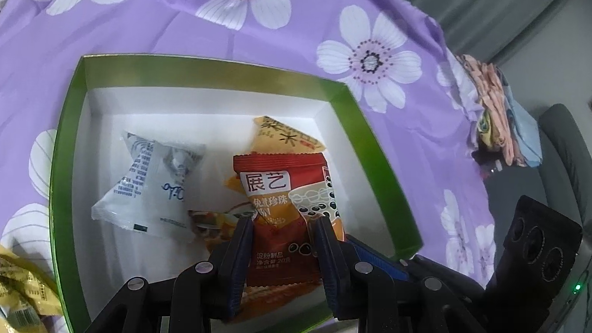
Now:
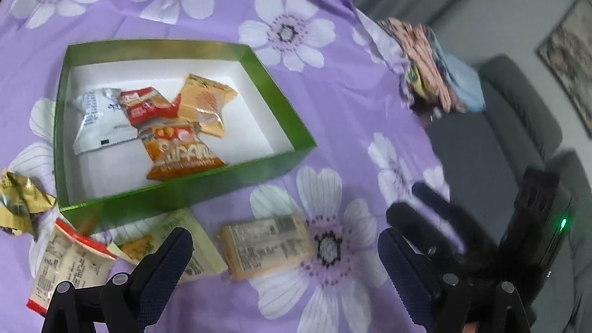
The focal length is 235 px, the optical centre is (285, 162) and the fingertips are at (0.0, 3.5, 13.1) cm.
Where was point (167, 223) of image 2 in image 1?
out of view
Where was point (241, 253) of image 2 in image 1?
out of view
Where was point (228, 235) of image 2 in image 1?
out of view
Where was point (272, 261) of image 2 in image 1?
out of view
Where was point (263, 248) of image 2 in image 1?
out of view
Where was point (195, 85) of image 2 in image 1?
[276, 138]
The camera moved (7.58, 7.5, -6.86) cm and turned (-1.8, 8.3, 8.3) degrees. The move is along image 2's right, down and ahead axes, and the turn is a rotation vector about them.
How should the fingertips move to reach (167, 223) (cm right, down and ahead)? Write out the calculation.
Match in image 1: out of view, so can't triangulate
Depth ≈ 18.7 cm
Right of the camera ≈ -10.6 cm
Down from the camera ≈ 5.5 cm
From the fingertips = (right, down, depth) − fingertips = (-10.6, 5.5, 18.7) − (0.0, 3.5, 13.1) = (-10.6, 2.0, 5.6) cm
Between the fingers? no
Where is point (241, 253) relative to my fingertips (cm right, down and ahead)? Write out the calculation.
Match in image 1: out of view, so can't triangulate
Depth ≈ 21.1 cm
Right of the camera ≈ -4.3 cm
Down from the camera ≈ 8.8 cm
From the fingertips = (right, down, depth) − fingertips = (-4.3, 8.8, 21.1) − (0.0, 3.5, 13.1) = (-4.3, 5.3, 8.0) cm
Between the fingers? no
